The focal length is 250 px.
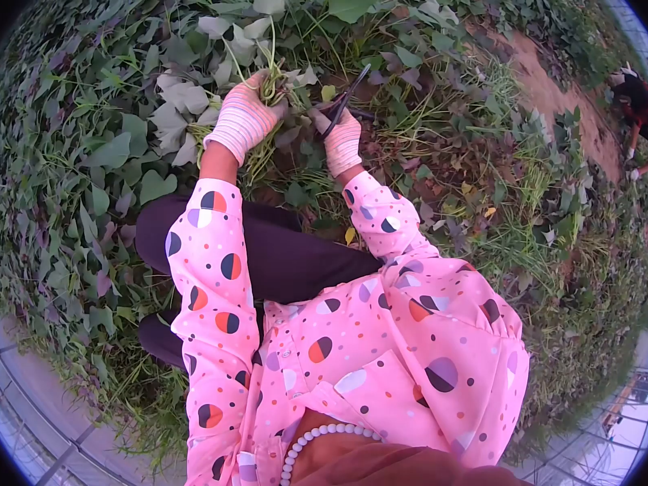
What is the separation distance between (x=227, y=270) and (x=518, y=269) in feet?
3.411

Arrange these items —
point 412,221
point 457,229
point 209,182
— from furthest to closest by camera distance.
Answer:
point 457,229 > point 412,221 > point 209,182

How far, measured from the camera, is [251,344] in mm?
288

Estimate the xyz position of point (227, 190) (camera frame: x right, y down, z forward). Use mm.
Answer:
(-113, -62, 272)

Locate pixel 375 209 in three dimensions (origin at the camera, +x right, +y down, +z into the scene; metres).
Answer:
(0.089, -0.057, 0.419)

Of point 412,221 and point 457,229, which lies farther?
point 457,229

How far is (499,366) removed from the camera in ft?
0.422

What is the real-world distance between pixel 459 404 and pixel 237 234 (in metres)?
0.284

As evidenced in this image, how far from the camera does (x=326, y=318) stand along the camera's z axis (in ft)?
0.938

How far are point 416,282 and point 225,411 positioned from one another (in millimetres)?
252

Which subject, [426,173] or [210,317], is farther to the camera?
[426,173]

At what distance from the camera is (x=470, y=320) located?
16.7cm

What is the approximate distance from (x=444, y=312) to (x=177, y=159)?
54.3 centimetres

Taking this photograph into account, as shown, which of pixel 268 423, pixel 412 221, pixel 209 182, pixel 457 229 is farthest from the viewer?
pixel 457 229

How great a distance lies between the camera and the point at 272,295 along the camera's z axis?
480 mm

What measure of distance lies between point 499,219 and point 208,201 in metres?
0.881

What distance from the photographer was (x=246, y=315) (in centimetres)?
29.4

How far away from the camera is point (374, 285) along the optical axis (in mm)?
269

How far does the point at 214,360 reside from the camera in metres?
0.239

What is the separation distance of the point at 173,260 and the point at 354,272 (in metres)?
0.303

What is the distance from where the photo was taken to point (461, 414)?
120 millimetres

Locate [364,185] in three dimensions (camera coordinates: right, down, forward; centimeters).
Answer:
(6.9, -9.9, 41.7)

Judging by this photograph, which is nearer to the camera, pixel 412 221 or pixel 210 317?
pixel 210 317
